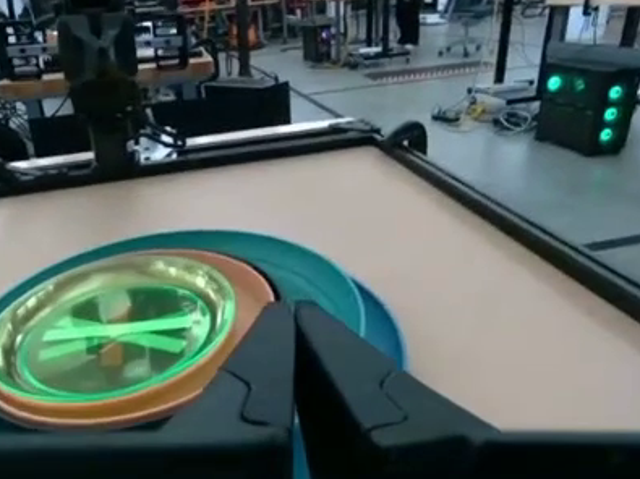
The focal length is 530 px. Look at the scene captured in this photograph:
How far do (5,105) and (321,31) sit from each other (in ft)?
12.761

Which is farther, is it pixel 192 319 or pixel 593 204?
pixel 593 204

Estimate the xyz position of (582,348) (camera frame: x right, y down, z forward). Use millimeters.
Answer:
(164, 70, 361)

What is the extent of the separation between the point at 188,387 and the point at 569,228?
238.4 centimetres

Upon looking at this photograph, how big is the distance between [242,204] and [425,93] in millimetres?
4189

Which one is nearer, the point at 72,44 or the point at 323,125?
the point at 72,44

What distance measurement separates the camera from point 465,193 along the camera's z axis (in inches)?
22.21

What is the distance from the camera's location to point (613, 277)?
0.409 metres

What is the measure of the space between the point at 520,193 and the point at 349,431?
2.873m

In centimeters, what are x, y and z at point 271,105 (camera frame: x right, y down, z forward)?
(-24.2, -64.7, 255.2)

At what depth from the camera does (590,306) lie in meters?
0.403

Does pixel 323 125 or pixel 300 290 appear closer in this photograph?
pixel 300 290

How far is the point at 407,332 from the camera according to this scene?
0.376 meters

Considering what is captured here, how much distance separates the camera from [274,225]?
21.08 inches

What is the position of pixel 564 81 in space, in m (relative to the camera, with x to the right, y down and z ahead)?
(1.393, -0.913, 3.290)

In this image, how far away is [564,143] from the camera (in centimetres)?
332.4

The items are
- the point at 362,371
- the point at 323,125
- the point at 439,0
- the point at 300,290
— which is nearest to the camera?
the point at 362,371

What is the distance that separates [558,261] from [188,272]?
29.1cm

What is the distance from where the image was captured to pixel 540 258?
1.531 ft

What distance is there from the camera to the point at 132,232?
53.0cm

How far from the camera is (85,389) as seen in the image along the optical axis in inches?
10.63

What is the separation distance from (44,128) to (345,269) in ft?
5.248

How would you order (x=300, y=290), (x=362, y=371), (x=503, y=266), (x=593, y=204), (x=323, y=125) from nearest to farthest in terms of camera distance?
(x=362, y=371), (x=300, y=290), (x=503, y=266), (x=323, y=125), (x=593, y=204)
